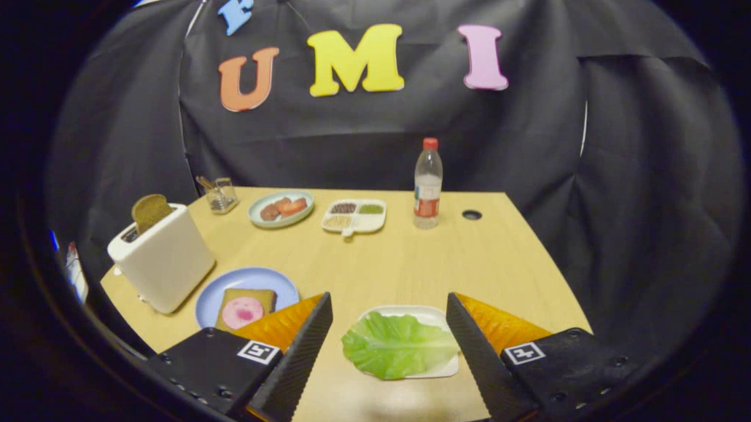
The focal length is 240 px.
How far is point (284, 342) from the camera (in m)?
0.074
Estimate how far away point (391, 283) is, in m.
0.383
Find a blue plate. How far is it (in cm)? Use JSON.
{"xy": [255, 278], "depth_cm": 35.3}
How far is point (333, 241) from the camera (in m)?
0.499
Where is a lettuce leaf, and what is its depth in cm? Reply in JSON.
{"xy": [397, 347], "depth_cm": 22.6}
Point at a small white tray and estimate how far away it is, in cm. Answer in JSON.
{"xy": [365, 223], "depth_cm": 55.5}
